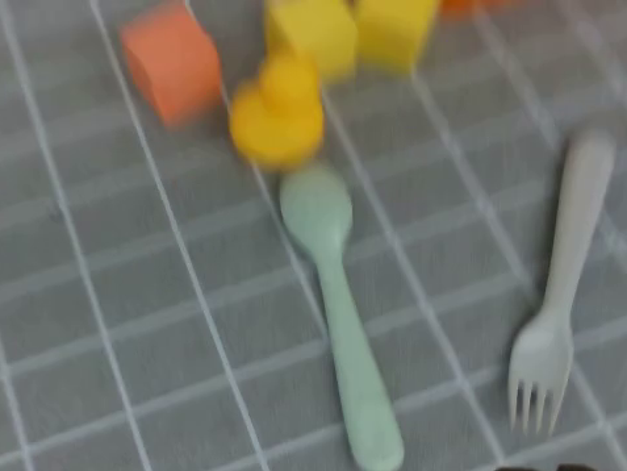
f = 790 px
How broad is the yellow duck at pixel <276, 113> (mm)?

47 millimeters.

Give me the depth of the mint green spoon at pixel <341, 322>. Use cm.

38 centimeters.

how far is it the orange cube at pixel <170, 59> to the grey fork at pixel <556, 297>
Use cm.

22 centimeters.

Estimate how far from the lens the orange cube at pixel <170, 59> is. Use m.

0.40 meters.

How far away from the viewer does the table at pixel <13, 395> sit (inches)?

15 inches.

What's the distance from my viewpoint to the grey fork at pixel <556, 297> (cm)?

38 centimeters.

